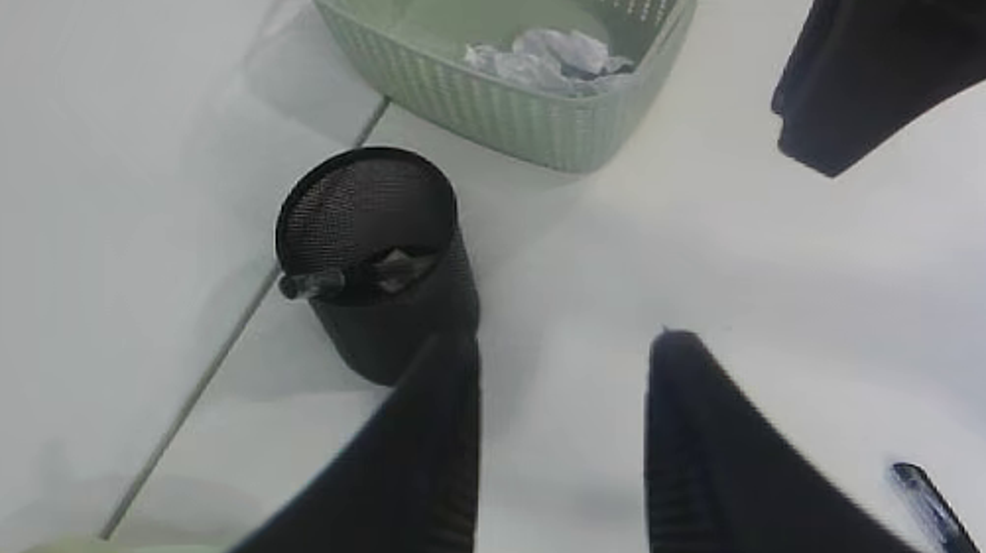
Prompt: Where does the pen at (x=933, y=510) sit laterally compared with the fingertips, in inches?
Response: Right 6.9 in.

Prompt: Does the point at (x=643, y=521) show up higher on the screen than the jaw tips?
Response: No.

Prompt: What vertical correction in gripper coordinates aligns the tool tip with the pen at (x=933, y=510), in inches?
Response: Down 9.6 in.

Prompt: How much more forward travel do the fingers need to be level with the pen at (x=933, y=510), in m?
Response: 0.259 m.

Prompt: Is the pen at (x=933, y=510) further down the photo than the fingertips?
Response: Yes.

